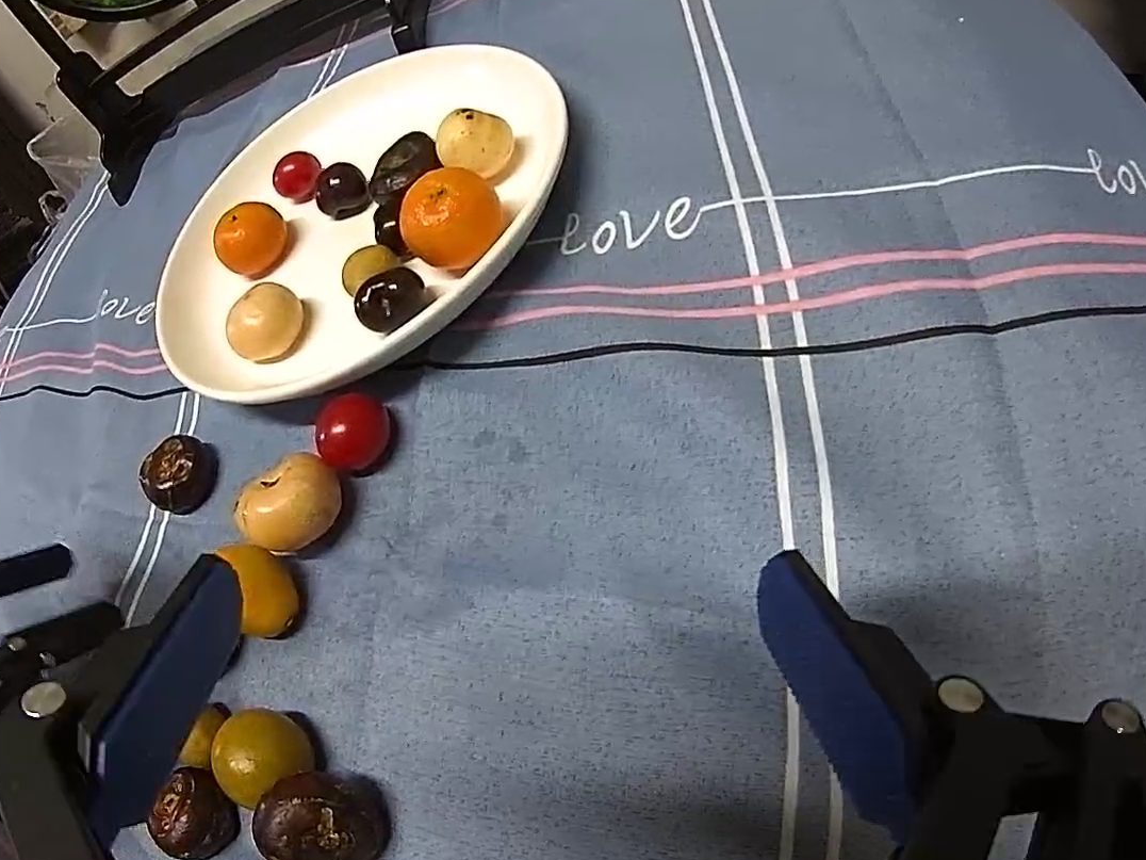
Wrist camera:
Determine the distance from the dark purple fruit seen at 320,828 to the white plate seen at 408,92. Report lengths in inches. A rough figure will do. about 16 inches
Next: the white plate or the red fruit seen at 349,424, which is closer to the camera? the red fruit
